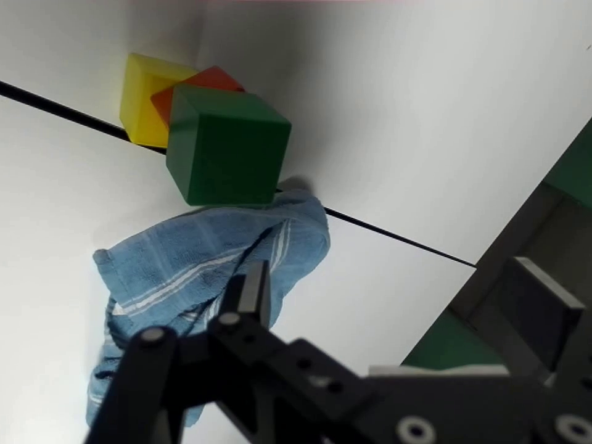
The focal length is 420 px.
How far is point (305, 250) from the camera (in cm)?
40.8
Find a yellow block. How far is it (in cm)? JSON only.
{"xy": [153, 74], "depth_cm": 27.1}
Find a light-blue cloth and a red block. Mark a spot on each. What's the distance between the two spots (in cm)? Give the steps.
Light-blue cloth: pixel (167, 269), depth ≈ 38.7 cm
Red block: pixel (214, 79), depth ≈ 26.6 cm
Gap in the image plane ≈ 14.9 cm
Depth gap = 38.7 - 26.6 = 12.1 cm
Distance = √(gap in the image plane² + depth gap²) = √(14.9² + 12.1²) = 19.2 cm
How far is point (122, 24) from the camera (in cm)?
29.3
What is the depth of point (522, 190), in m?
0.656
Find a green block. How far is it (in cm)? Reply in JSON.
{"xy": [227, 130], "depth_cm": 20.6}
